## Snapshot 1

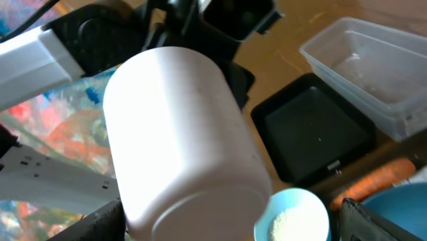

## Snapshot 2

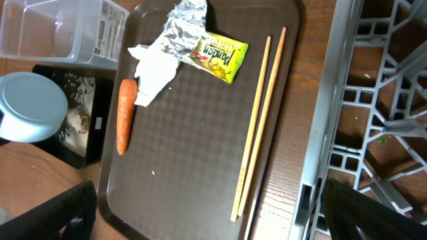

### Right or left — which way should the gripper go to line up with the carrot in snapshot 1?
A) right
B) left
A

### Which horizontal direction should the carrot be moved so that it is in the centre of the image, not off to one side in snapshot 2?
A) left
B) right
B

